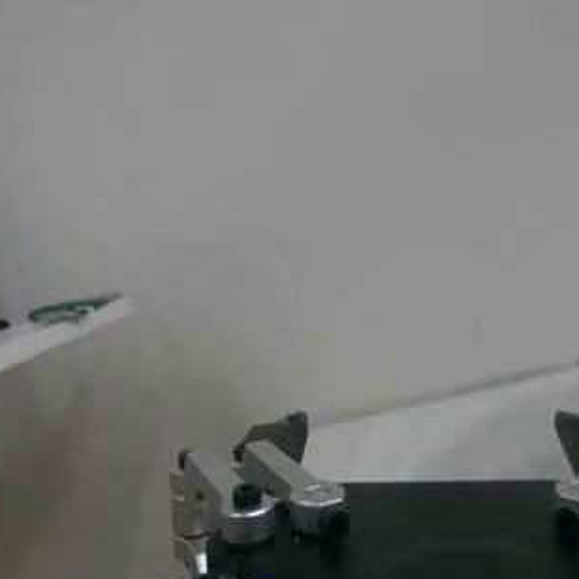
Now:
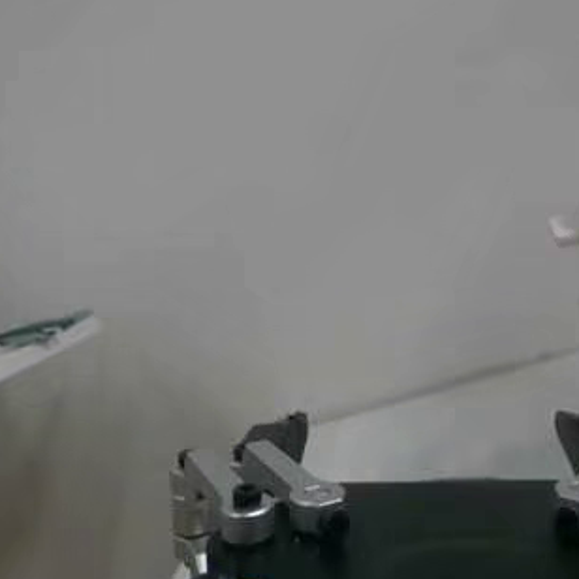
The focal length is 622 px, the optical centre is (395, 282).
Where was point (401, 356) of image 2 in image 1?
[434, 354]
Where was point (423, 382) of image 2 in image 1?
[456, 382]
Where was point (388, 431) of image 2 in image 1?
[419, 430]
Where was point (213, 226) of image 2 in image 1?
[248, 213]
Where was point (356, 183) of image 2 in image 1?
[396, 174]
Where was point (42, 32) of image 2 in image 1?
[86, 10]
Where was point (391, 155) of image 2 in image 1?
[435, 146]
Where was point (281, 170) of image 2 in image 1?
[320, 158]
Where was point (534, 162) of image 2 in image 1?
out of view
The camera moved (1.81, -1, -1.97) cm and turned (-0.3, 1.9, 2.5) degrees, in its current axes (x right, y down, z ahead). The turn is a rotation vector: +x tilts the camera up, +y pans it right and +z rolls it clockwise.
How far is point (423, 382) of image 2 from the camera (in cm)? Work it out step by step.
Match in image 1: (456, 382)
Lens distortion: small
Corrected for the turn = (456, 382) rotated by (0.3, -1.9, -2.5) degrees = (439, 376)
Disparity in x = 439 - 423 = 16 px
Pixels from centre = 439 - 395 = 44 px
Depth = (focal length · move right - pixels from centre · move ahead) / disparity = (622 · 1.81 - 44 · (-1.97)) / 16 = (1125.82 - (-86.68)) / 16 = 1212.5 / 16 = 75.8 cm
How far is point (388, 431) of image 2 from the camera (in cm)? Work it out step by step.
Match in image 1: (419, 430)
Lens distortion: small
Corrected for the turn = (419, 430) rotated by (0.3, -1.9, -2.5) degrees = (405, 426)
Disparity in x = 405 - 388 = 17 px
Pixels from centre = 405 - 395 = 10 px
Depth = (focal length · move right - pixels from centre · move ahead) / disparity = (622 · 1.81 - 10 · (-1.97)) / 17 = (1125.82 - (-19.7)) / 17 = 1145.52 / 17 = 67.4 cm
